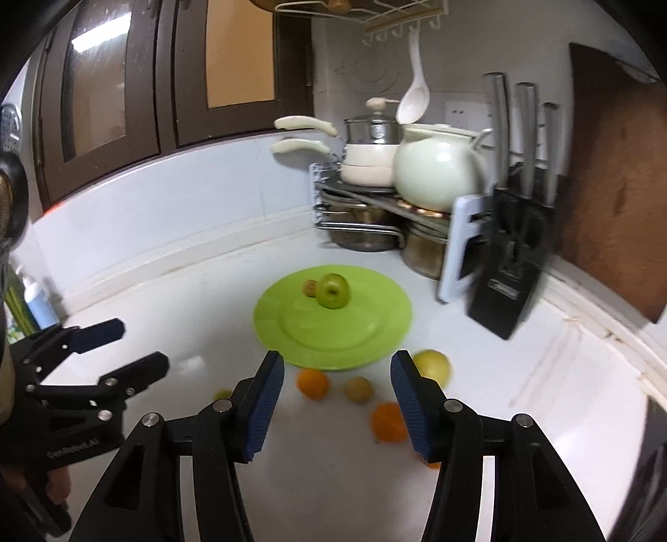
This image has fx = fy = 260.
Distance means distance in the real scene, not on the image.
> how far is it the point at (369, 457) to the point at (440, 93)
about 0.646 m
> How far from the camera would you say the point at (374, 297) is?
about 0.392 m
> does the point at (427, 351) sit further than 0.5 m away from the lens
no
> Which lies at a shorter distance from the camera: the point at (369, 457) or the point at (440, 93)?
the point at (369, 457)
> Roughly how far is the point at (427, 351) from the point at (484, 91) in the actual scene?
about 0.490 m
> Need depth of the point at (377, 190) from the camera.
about 0.444 m
